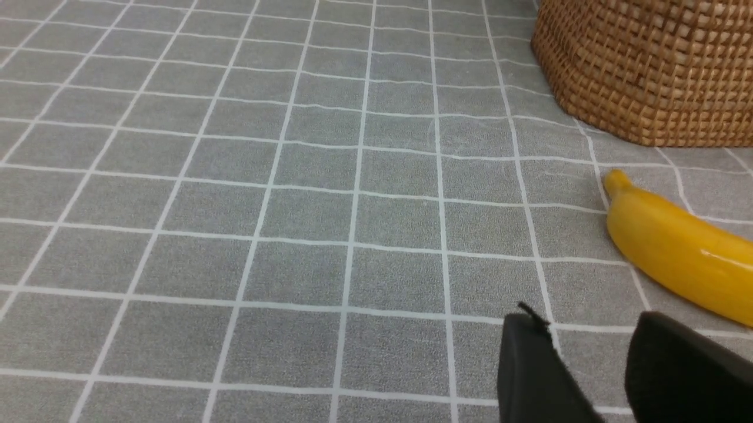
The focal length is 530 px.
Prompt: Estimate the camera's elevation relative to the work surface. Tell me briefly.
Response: It's 19.6 cm up.

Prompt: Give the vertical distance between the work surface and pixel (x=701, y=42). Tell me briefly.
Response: It's 7.0 cm up.

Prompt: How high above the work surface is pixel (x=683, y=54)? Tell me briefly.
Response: It's 6.2 cm up.

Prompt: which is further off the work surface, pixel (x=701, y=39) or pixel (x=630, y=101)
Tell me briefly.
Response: Pixel (x=701, y=39) is higher.

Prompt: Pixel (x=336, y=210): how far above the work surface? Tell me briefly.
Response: Its height is 0.0 cm.

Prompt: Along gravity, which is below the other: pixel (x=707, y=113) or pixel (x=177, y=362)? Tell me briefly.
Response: Pixel (x=177, y=362) is lower.

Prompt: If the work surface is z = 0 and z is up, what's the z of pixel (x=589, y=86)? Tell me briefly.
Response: Its height is 2.6 cm.

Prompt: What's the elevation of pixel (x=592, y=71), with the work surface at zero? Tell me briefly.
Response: It's 3.5 cm up.

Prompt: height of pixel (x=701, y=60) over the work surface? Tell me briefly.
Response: It's 6.0 cm up.

